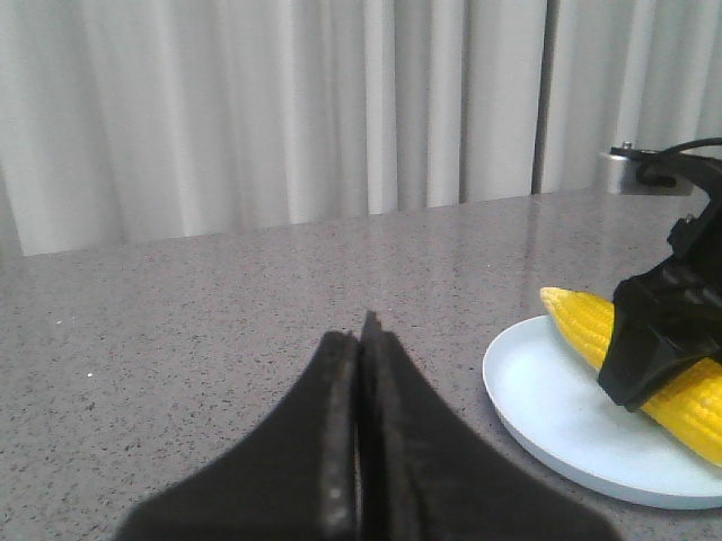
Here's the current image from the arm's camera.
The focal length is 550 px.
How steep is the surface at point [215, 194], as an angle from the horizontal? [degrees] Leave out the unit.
90

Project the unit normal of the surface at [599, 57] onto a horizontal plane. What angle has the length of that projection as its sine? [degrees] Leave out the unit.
87

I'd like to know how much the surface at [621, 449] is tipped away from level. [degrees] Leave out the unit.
1

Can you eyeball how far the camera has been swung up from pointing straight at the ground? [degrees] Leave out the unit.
65

